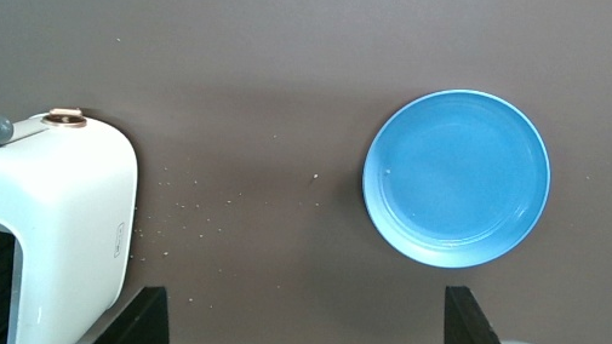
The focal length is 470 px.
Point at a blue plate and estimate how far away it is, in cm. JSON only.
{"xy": [456, 173], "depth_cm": 51.8}
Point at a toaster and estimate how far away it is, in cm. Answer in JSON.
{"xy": [40, 198], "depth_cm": 36.6}
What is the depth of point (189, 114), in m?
0.52
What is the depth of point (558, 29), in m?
0.50
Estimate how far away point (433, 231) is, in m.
0.53
